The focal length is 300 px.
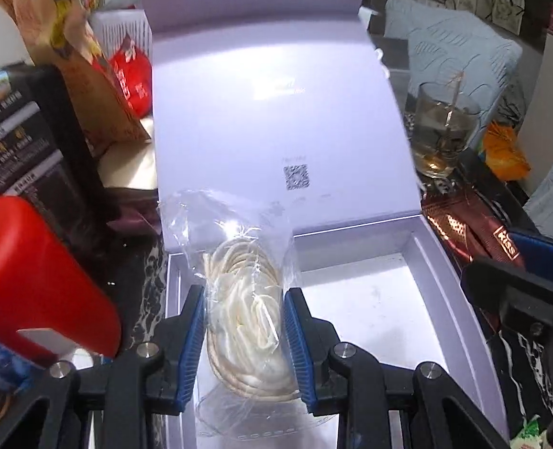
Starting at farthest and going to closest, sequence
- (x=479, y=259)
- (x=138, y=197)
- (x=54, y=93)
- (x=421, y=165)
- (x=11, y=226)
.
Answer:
1. (x=421, y=165)
2. (x=138, y=197)
3. (x=54, y=93)
4. (x=11, y=226)
5. (x=479, y=259)

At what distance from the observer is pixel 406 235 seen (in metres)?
0.259

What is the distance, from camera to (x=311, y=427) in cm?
18.0

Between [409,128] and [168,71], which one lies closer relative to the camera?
[168,71]

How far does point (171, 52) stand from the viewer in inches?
9.06

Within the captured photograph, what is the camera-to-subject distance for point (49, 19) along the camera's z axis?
0.127m

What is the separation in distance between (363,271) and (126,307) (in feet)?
0.753

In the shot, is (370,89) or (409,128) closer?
(370,89)

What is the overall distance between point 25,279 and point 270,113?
8.56 inches

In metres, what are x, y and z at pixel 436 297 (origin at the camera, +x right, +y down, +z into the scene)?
(0.141, 0.063, 0.223)

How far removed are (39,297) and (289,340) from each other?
14.5 centimetres

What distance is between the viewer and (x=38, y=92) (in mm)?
155

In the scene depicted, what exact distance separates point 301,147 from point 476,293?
179mm

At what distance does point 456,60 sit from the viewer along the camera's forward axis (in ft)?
1.629

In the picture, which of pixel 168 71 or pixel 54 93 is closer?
pixel 54 93

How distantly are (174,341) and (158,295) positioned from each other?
0.197m

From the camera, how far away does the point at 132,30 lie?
0.298 meters

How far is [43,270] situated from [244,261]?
0.408 feet

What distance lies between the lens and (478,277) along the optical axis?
0.085 metres

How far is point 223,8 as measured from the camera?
0.737ft

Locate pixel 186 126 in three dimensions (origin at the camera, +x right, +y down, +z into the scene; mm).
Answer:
(-74, -81, 226)

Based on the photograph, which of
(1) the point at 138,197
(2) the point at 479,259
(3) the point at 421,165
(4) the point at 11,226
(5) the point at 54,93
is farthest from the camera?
(3) the point at 421,165

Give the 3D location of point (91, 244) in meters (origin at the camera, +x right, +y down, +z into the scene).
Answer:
(-0.184, 0.021, 0.252)
